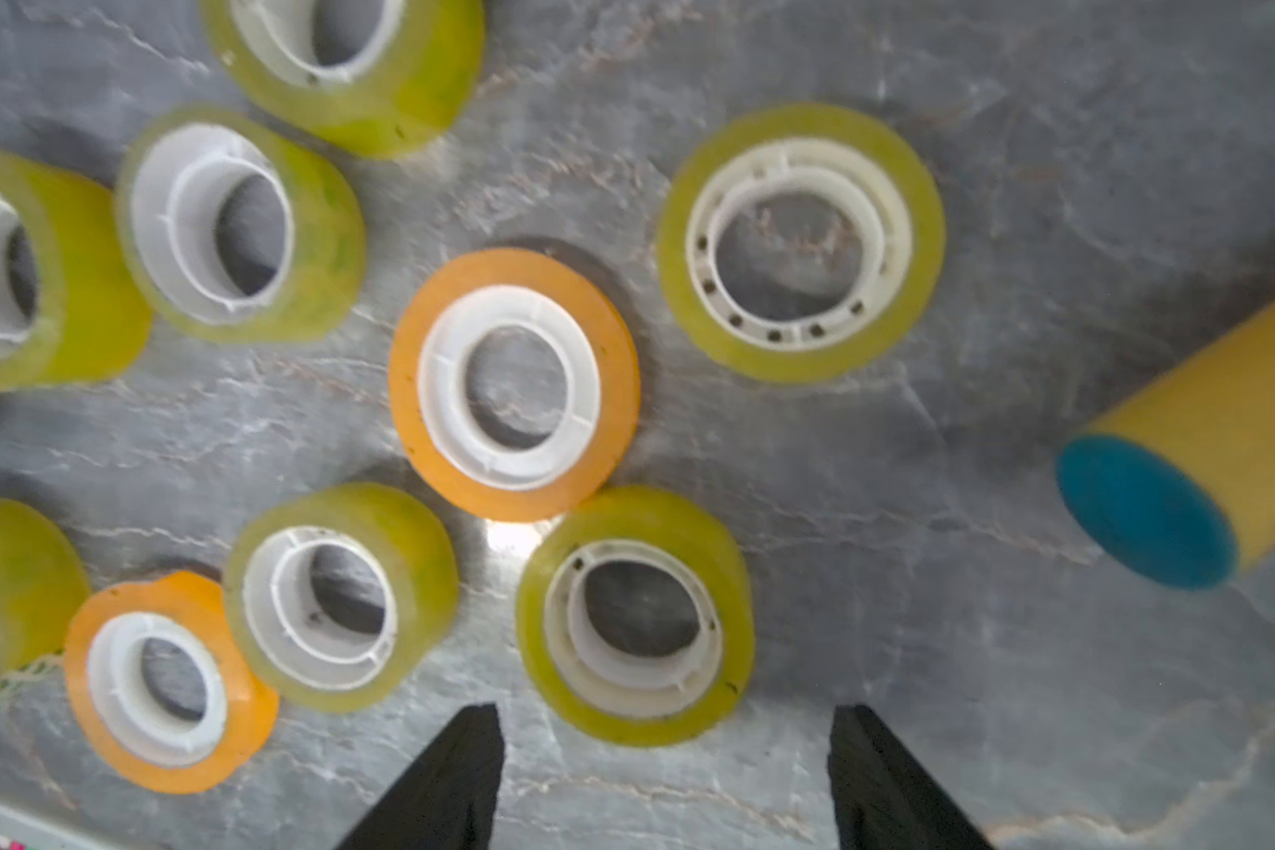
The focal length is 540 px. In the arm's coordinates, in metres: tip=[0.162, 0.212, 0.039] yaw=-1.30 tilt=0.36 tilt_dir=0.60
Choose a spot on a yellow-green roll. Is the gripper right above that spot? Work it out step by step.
Yellow-green roll: pixel (637, 618)
Where the gripper would land: (671, 685)
Gap right in the image ≈ -0.010 m
Gap up in the image ≈ 0.007 m
Image right, in the arm's axes = (cos(yaw), sin(yaw)) = (cos(-1.30), sin(-1.30)) = (0.267, -0.964)
Image up, in the arm's axes = (-sin(yaw), cos(yaw)) = (0.964, 0.267)
Move = gap right × image right + gap up × image up = -0.010 × (0.267, -0.964) + 0.007 × (0.964, 0.267) = (0.004, 0.012) m
Target = tip + move = (0.162, 0.212) + (0.004, 0.012) = (0.166, 0.224) m
Distance to move = √(0.004² + 0.012²) = 0.013 m
Lined up (within 0.02 m)? 0.013 < 0.02, so yes
